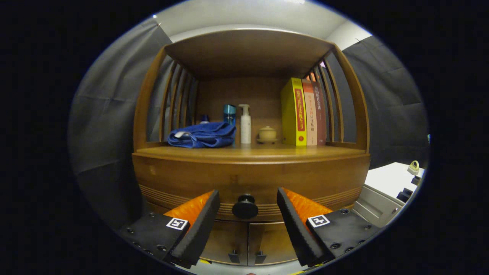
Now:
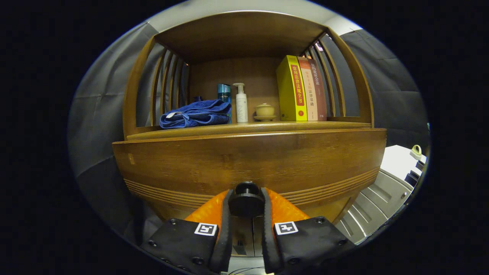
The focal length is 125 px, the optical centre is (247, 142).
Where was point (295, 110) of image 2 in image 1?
[295, 135]
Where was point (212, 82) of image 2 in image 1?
[219, 100]
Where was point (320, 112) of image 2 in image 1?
[319, 137]
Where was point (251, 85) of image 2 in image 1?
[256, 106]
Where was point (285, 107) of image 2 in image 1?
[286, 131]
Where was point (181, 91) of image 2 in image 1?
[189, 105]
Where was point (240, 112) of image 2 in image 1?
[244, 134]
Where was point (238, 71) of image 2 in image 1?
[244, 91]
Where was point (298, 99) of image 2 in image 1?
[299, 125]
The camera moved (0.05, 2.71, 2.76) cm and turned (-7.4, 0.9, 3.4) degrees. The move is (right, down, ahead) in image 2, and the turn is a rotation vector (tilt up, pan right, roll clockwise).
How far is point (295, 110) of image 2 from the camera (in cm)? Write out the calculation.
In image 1: (295, 135)
Lens distortion: too large to triangulate
Depth by eye ≈ 36.3 cm
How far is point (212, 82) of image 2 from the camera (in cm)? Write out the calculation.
In image 1: (219, 100)
Lens distortion: too large to triangulate
Depth by eye ≈ 49.8 cm
